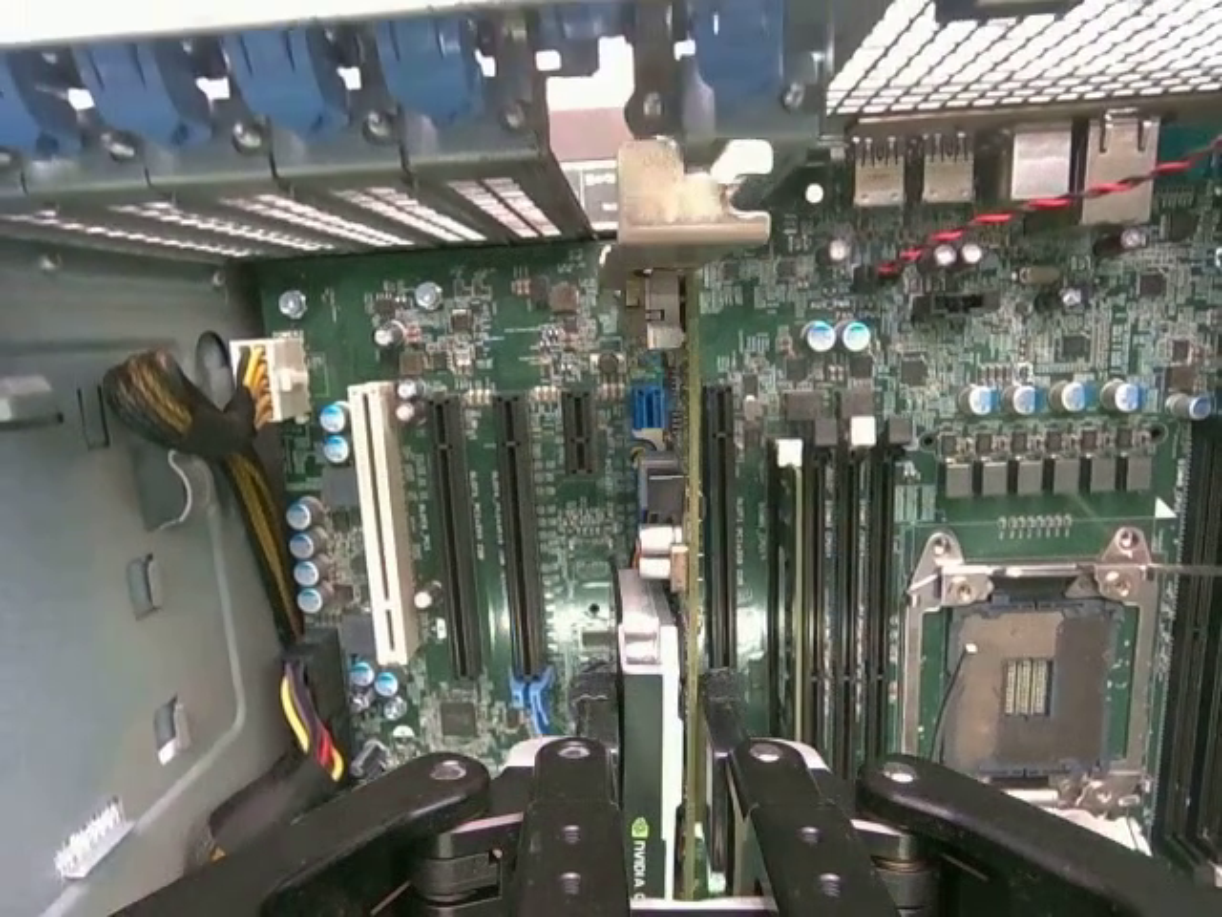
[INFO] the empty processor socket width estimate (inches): 1.9
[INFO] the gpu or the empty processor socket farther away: empty processor socket
